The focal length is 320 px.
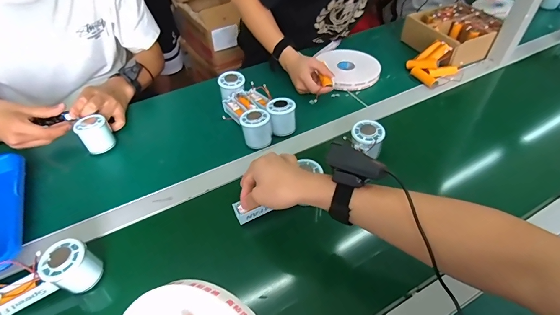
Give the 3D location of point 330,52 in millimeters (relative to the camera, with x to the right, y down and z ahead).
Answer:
(132, -277, 845)

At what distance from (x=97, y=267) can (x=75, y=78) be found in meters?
0.606

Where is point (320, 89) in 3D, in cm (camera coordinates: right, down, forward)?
(8.7, -14.4, 68.1)

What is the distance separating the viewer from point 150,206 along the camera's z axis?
21.34 inches

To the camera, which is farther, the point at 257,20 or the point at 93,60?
the point at 93,60

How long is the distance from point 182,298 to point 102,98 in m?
0.553

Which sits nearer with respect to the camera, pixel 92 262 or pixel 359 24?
pixel 92 262

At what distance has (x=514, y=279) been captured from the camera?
11.81 inches

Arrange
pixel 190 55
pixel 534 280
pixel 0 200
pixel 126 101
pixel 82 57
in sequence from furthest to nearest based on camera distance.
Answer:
pixel 190 55, pixel 82 57, pixel 126 101, pixel 0 200, pixel 534 280

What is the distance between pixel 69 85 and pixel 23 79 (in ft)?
0.314

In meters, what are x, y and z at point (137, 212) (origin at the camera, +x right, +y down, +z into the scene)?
(-0.236, 0.091, 0.534)

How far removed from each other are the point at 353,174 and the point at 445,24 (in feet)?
2.234

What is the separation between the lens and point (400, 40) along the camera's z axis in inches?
35.59

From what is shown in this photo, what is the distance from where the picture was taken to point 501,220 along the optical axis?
314 millimetres

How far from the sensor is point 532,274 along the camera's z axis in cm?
28.5

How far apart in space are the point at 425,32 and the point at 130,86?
0.731 metres

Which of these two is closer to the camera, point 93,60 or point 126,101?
point 126,101

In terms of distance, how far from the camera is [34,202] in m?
0.558

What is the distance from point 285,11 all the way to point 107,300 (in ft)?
2.528

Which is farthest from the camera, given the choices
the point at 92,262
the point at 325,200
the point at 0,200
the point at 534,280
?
the point at 0,200

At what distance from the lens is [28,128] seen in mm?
570

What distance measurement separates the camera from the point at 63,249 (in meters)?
0.430

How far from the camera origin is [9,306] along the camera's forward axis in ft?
1.360
